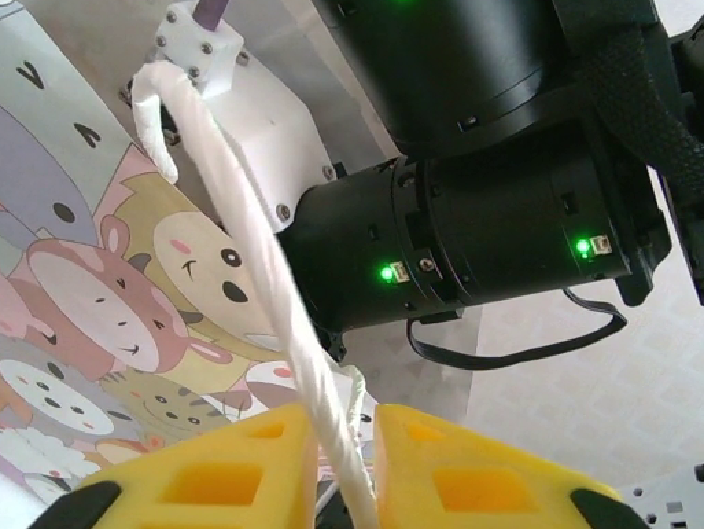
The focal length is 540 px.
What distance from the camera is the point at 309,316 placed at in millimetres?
196

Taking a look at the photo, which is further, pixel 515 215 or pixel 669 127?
pixel 515 215

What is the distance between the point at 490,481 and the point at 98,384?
0.16 m

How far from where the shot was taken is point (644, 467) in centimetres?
66.1

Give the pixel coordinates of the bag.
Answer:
(15, 305)

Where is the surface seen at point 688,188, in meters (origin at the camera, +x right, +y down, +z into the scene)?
(0.075, -0.017, 0.121)

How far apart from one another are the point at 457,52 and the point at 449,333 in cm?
16.8

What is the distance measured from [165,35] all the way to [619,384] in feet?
2.12

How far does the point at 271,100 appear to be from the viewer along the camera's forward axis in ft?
0.65

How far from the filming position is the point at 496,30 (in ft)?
0.38

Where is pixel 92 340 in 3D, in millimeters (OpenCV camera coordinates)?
(-83, 24, 170)

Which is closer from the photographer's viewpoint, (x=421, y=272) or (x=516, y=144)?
(x=516, y=144)

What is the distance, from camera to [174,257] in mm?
135

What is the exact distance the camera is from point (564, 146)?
5.44 inches

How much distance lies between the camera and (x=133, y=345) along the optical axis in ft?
0.54

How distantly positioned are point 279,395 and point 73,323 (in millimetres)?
71

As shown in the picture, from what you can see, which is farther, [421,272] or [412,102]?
[421,272]

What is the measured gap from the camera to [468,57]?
0.386 ft
